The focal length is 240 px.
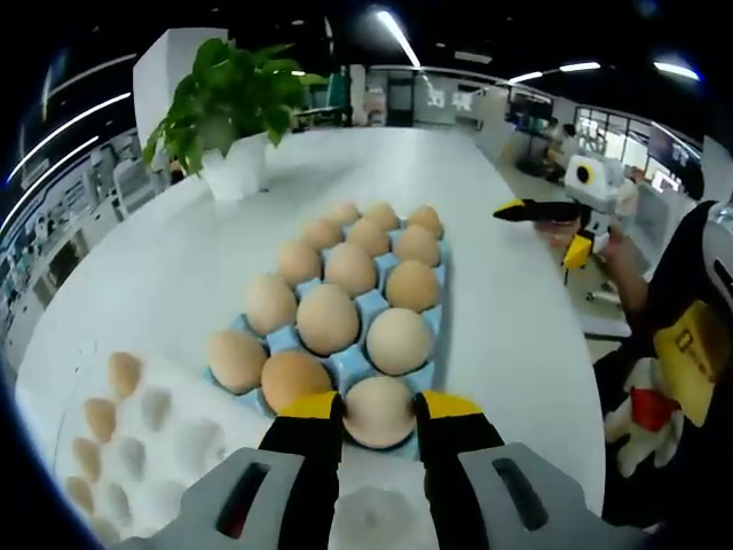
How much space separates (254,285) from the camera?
162mm

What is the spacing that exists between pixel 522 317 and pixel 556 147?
432.8 cm

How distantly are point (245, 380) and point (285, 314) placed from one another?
0.179 feet

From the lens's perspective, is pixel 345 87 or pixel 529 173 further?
pixel 529 173

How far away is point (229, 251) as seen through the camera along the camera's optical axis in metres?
0.290

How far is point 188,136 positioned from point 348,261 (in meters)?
0.381

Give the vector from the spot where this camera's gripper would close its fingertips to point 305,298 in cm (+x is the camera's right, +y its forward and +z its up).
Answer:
(-4.2, 2.7, 3.8)

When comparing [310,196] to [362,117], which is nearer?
[310,196]

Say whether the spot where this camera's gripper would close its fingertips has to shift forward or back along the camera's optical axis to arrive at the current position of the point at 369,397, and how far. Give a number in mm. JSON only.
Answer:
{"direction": "back", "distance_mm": 23}

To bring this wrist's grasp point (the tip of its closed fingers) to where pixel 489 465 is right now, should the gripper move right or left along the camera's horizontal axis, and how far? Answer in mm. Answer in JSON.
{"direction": "right", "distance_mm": 34}

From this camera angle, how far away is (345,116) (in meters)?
1.338

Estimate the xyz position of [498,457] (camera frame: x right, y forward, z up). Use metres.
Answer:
(0.035, 0.048, -0.051)

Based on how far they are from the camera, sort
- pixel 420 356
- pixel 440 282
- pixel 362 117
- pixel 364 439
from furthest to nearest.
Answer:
pixel 362 117, pixel 440 282, pixel 420 356, pixel 364 439

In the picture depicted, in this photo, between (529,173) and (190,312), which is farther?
(529,173)

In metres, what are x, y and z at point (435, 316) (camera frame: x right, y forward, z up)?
(0.042, 0.163, -0.026)

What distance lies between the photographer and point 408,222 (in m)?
0.246

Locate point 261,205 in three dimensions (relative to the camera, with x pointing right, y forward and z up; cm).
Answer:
(-20.8, 40.0, 13.5)

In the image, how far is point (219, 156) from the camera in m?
0.356

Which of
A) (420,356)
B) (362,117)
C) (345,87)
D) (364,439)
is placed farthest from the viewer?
(362,117)

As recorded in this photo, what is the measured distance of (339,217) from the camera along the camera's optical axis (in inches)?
9.89

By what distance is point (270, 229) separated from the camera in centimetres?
32.8

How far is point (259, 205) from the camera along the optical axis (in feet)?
1.313

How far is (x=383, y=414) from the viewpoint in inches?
3.75

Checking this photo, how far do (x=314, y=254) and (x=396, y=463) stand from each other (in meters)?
0.163

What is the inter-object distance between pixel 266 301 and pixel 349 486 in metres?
0.126

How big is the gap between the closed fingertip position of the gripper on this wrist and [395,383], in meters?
0.020

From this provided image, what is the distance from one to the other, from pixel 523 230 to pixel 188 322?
469 mm
